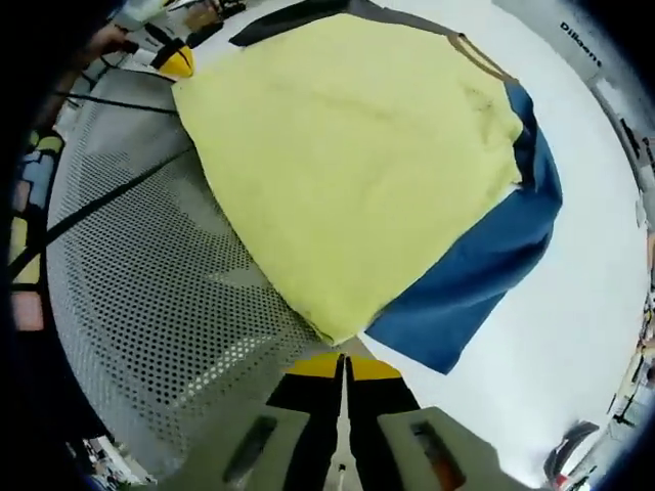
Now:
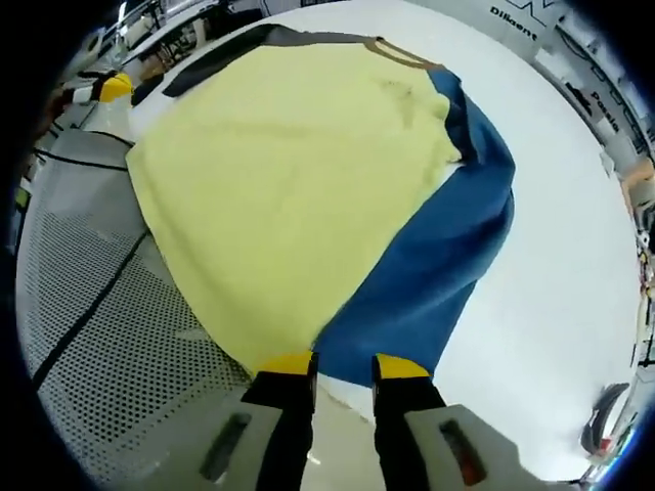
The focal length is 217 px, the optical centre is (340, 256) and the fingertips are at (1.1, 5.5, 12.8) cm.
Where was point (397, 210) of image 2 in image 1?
[461, 216]
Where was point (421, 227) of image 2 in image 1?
[476, 236]
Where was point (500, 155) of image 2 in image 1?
[553, 189]
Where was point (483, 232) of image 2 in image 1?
[521, 253]
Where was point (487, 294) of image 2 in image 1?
[509, 306]
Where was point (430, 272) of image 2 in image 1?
[472, 276]
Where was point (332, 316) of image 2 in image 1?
[394, 297]
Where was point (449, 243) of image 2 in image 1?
[494, 256]
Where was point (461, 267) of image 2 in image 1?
[496, 279]
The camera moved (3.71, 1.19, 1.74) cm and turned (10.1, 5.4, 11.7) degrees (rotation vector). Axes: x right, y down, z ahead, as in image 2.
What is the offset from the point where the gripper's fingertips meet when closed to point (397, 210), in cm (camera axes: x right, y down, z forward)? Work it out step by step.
Match in image 1: (461, 216)
Lens distortion: too large to triangulate
Depth by eye ≈ 15.3 cm
Right of the camera ≈ 4.2 cm
Down from the camera ≈ -3.4 cm
Offset = (right, down, depth) - fingertips = (4.2, -3.4, 15.3) - (1.1, 5.5, 12.8) = (3.1, -8.9, 2.5) cm
Between the fingers? no
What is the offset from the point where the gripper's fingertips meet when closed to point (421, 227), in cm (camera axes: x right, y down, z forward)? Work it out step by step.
Match in image 1: (476, 236)
Lens distortion: too large to triangulate
Depth by eye ≈ 14.8 cm
Right of the camera ≈ 5.8 cm
Down from the camera ≈ -2.1 cm
Offset = (right, down, depth) - fingertips = (5.8, -2.1, 14.8) - (1.1, 5.5, 12.8) = (4.7, -7.6, 2.0) cm
Between the fingers? no
